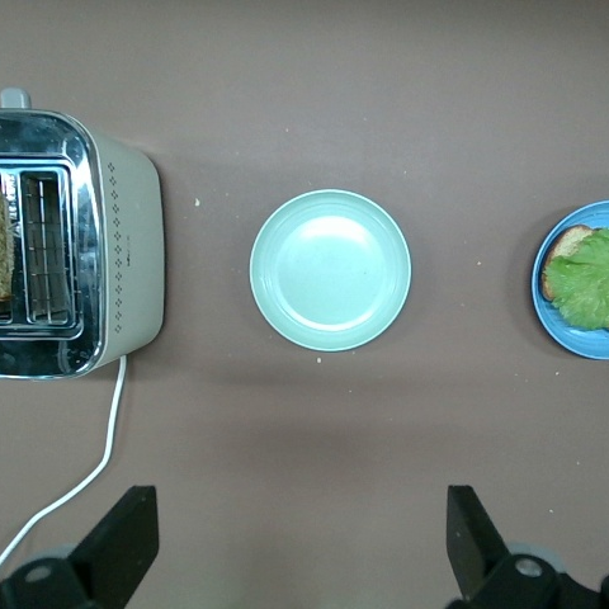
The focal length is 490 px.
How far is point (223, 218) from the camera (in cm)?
62.3
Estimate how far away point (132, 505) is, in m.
0.134
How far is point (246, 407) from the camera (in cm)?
65.2
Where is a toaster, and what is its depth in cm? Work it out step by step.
Position in the image: (81, 193)
Edge pixels: (39, 110), (61, 377)
Size in pixels = √((61 − 39)² + (377 − 110)²) = 268 px
Real size ≈ 24.5 cm
Distance from the camera = focal length × real size ÷ size in pixels = 490 × 24.5 ÷ 268 = 44.8 cm
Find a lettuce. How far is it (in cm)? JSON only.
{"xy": [600, 284], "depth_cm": 59.4}
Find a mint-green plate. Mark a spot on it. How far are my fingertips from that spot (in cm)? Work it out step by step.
Where the fingertips would meet: pixel (304, 495), depth ≈ 16.4 cm
Mint-green plate: pixel (329, 263), depth ≈ 62.2 cm
Forward = object depth − fingertip depth = 62.2 − 16.4 = 45.8 cm
Right of the fingertips ≈ 0.3 cm
Down from the fingertips ≈ -12.1 cm
Total distance = √(forward² + right² + down²) = √(45.8² + 0.3² + (-12.1)²) = 47.4 cm
